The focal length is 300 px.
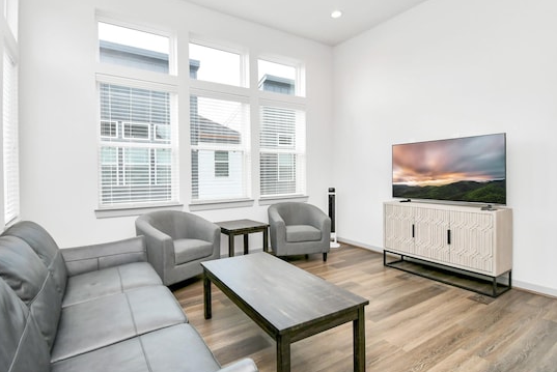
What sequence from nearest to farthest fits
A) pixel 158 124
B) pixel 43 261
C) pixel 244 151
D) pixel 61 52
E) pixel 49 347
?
pixel 49 347 → pixel 43 261 → pixel 61 52 → pixel 158 124 → pixel 244 151

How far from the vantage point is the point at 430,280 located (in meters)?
3.43

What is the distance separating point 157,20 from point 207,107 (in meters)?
1.20

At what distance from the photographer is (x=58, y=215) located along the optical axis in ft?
10.2

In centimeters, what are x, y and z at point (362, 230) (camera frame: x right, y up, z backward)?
(134, -71, -481)

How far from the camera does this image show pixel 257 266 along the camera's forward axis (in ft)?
7.97

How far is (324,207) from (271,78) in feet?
7.76

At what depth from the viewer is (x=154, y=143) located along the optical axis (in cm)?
368

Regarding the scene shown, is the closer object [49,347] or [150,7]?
[49,347]

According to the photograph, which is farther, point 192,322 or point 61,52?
point 61,52

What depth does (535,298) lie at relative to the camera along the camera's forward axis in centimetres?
296

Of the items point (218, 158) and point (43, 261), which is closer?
point (43, 261)

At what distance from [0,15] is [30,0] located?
3.75ft

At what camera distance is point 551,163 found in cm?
294

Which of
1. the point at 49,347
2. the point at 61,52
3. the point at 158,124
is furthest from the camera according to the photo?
the point at 158,124

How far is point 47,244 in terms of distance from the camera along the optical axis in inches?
80.3

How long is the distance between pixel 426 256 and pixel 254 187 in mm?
2426

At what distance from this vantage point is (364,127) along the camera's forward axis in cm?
471

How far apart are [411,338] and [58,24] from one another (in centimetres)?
444

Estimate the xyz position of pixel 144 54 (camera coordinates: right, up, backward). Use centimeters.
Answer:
(-169, 167, -365)

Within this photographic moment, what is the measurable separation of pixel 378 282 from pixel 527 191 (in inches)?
70.3

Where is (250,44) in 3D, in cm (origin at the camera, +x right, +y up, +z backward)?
(-42, 212, -432)

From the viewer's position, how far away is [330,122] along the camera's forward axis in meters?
5.28
